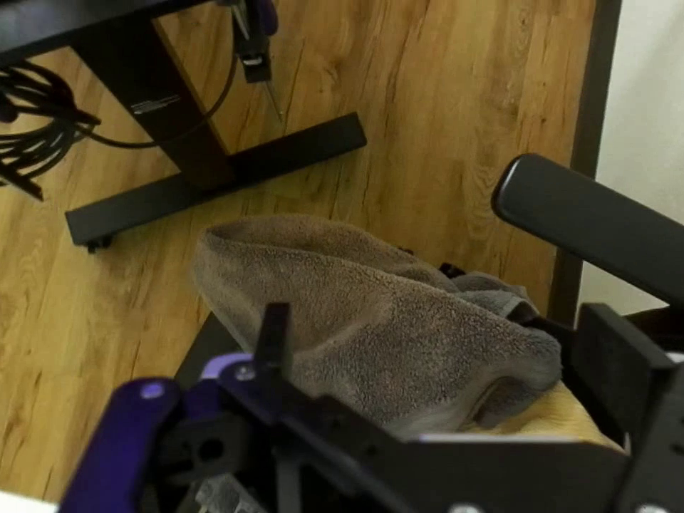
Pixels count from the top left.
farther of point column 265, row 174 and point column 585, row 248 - point column 265, row 174
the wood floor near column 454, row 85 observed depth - 112.7 cm
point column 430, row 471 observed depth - 7.7 cm
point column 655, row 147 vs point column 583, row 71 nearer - point column 655, row 147
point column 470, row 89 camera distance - 112.7 cm
